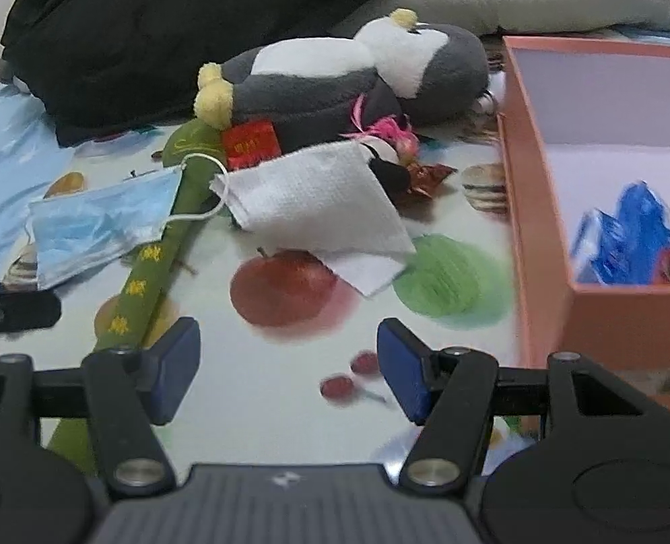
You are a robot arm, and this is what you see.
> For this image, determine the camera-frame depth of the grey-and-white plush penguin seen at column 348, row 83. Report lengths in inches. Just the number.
18.1
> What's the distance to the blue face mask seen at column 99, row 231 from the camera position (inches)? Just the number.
16.7
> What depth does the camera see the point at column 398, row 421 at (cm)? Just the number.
29.1
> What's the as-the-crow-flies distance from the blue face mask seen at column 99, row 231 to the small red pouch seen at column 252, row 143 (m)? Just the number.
0.165
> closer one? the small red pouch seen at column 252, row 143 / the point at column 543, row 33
small red pouch seen at column 252, row 143
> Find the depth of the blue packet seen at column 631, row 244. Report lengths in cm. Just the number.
29.0
